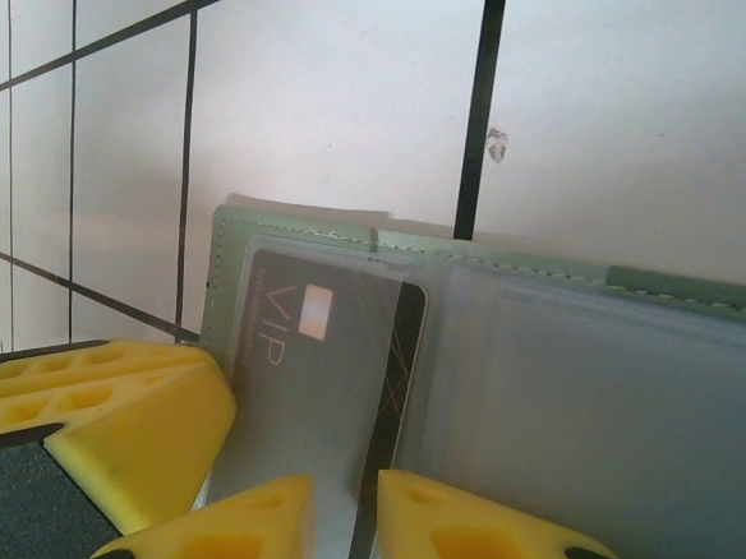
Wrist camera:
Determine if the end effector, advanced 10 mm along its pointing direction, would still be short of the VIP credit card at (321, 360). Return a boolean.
true

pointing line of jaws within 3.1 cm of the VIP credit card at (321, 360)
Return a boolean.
true

